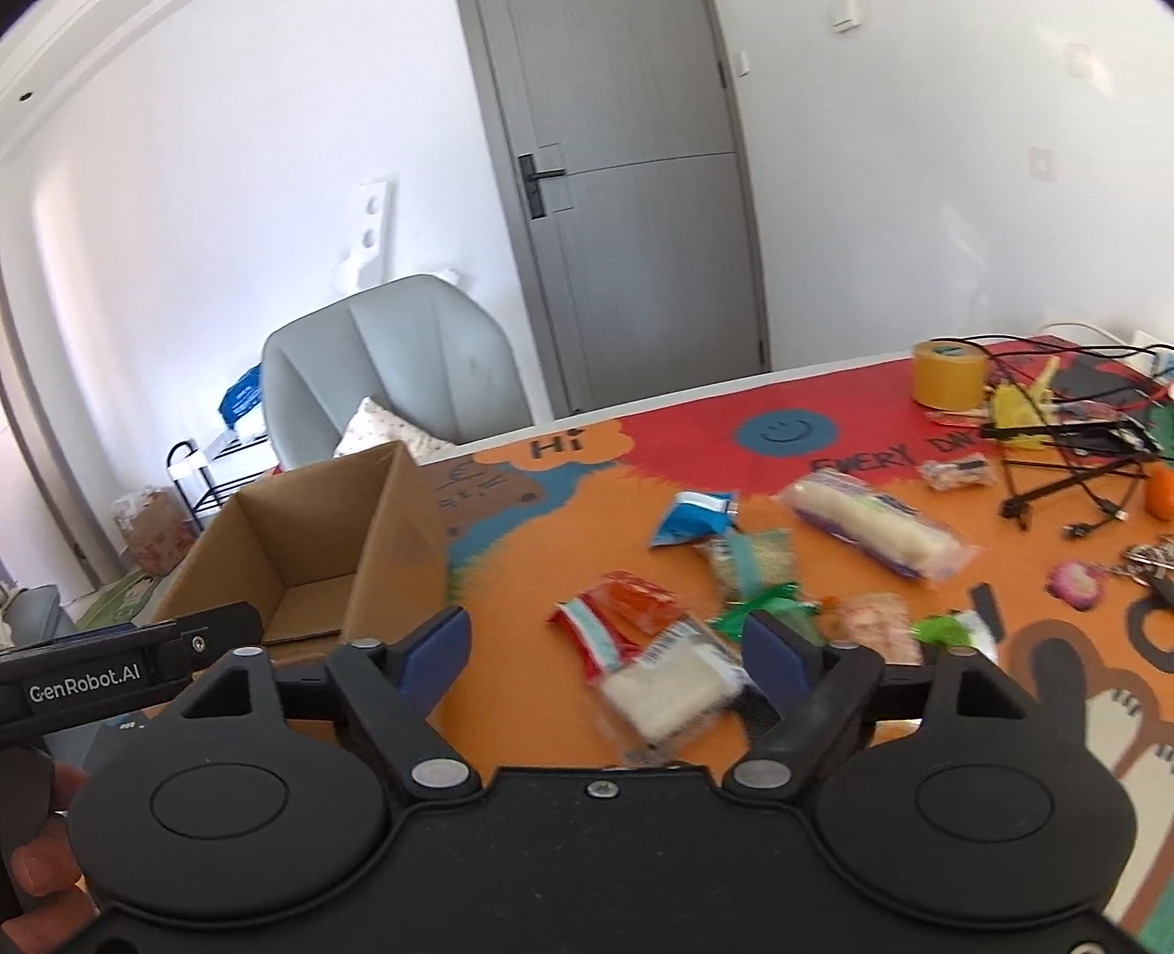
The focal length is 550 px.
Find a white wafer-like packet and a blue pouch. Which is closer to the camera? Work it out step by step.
White wafer-like packet: pixel (672, 690), depth ≈ 24.1 cm
Blue pouch: pixel (690, 518), depth ≈ 35.3 cm
Comparison: 24.1 < 35.3
Closer: white wafer-like packet
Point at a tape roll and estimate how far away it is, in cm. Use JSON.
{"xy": [947, 375], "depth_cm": 43.3}
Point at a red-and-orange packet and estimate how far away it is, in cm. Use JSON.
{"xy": [621, 607], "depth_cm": 30.7}
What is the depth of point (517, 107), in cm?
150.6
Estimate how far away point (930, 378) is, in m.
0.448
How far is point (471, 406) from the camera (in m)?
0.991
